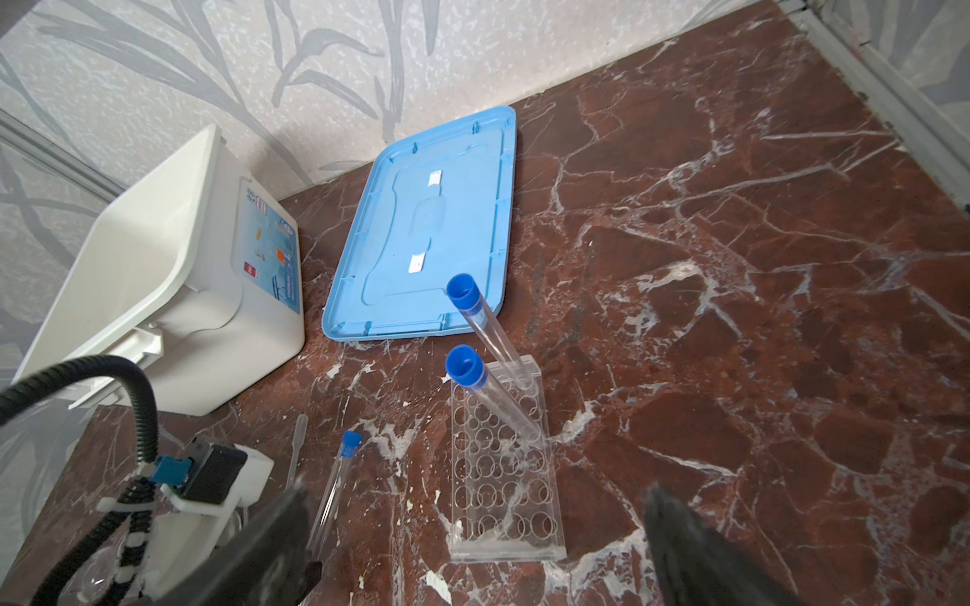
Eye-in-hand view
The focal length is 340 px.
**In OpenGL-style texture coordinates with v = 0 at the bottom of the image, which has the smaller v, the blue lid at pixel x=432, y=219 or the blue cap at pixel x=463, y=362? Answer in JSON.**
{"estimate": "the blue cap"}

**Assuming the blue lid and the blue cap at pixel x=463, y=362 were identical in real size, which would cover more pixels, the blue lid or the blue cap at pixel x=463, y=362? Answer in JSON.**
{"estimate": "the blue cap"}

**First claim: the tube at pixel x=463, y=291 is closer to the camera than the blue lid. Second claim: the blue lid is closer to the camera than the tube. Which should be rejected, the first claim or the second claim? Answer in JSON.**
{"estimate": "the second claim"}

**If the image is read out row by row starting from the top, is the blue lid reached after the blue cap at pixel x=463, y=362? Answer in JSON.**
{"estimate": "no"}

